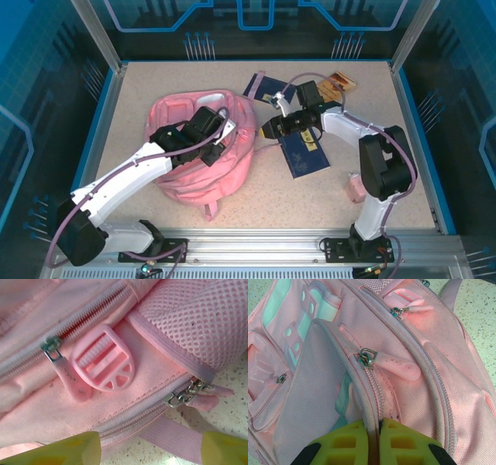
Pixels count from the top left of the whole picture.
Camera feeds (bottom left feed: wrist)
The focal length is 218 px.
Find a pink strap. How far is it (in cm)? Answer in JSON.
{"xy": [177, 439], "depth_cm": 19.9}
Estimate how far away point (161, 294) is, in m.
0.137
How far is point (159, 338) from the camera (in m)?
0.129
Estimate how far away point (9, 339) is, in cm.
14.0
